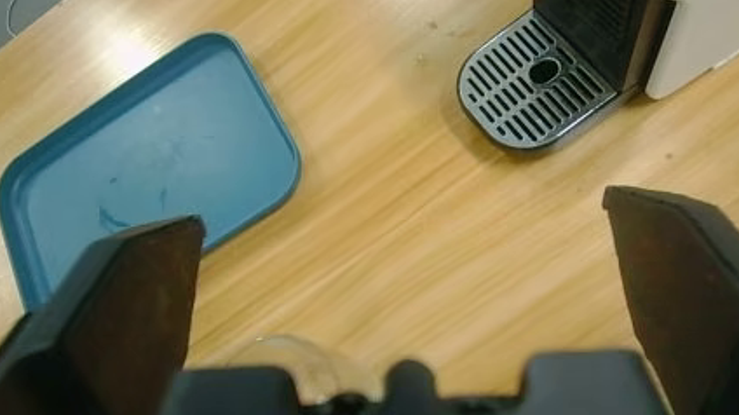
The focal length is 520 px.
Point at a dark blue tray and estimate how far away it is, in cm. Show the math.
Pixel: (189, 140)
Edge pixels: (10, 258), (270, 102)
Size in the image = √((270 - 10)² + (258 - 102)²) = 303 px
True size ≈ 24.0 cm
Depth = focal length × true size / size in the image = 520 × 24.0 / 303 = 41.2 cm
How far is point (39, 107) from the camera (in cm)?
45.0
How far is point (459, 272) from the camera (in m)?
0.332
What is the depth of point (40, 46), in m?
0.467
